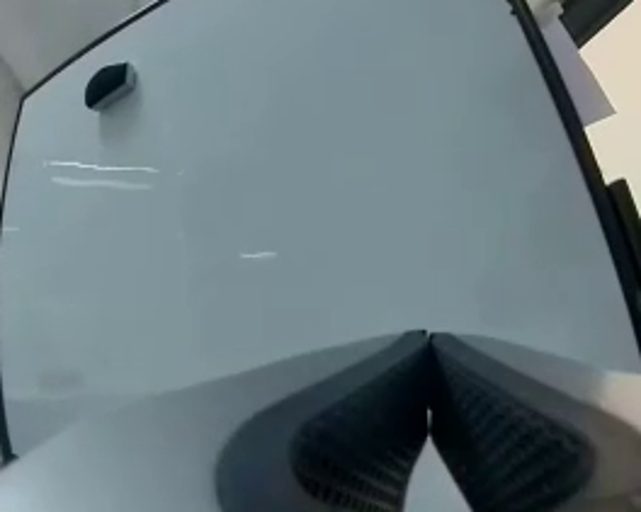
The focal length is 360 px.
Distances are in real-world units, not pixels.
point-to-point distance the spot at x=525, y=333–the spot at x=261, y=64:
49.5 centimetres.
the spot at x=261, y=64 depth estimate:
50.0 centimetres.
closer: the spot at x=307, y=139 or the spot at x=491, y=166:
The spot at x=491, y=166.
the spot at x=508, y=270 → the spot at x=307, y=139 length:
28.8 centimetres.
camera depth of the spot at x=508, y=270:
33.8 centimetres.
